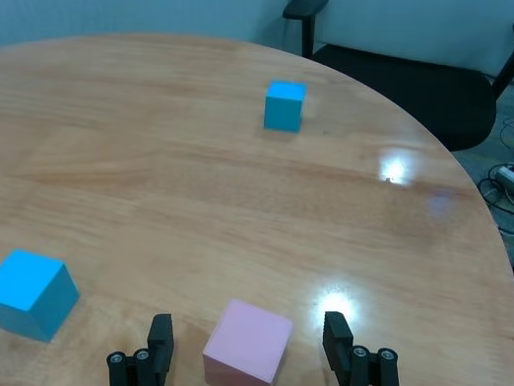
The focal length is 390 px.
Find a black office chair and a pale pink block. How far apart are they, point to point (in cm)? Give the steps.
Black office chair: pixel (425, 67), depth ≈ 117.0 cm
Pale pink block: pixel (248, 345), depth ≈ 16.0 cm
Difference across the image ≈ 79.5 cm
Depth difference = 117.0 − 16.0 = 101.0 cm
Straight-line distance = √(difference across the image² + depth difference²) = √(79.5² + 101.0²) = 128.5 cm
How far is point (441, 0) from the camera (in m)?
1.080
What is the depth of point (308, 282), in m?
0.220
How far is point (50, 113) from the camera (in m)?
0.353
